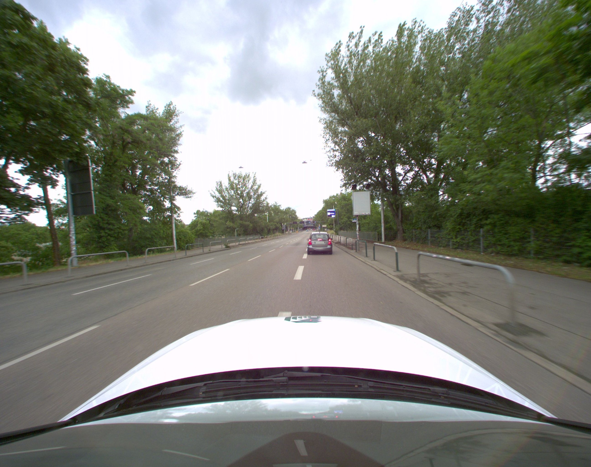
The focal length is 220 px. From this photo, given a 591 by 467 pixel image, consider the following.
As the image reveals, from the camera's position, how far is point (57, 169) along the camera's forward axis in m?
11.2

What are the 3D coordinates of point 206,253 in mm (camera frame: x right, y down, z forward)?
(-8837, 1981, 21059)

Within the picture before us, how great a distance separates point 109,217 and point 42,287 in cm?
1124

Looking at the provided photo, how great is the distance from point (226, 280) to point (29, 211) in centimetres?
1102

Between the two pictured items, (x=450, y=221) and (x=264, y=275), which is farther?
(x=450, y=221)

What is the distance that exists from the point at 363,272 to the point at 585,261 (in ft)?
23.0

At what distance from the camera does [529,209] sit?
28.5 ft

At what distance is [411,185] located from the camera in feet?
60.6

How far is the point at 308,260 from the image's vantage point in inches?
464

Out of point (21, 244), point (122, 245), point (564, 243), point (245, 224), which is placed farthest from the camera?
point (245, 224)

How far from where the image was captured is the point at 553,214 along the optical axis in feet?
24.9

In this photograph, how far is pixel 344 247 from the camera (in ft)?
65.0

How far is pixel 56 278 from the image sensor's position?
9166 mm

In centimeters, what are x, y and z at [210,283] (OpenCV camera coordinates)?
(-277, 157, 688)

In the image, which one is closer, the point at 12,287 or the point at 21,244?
the point at 12,287

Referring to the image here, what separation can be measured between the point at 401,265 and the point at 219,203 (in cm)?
5004

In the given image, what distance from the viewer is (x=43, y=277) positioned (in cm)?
952

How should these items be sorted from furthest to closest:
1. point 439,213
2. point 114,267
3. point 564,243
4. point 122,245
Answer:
point 122,245 > point 439,213 > point 114,267 > point 564,243

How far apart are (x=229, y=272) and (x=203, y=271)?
4.54ft

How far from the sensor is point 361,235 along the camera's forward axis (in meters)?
32.7

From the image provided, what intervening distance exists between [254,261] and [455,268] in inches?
358

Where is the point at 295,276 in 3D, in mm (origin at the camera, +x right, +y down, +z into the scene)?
(-151, 1510, 7634)
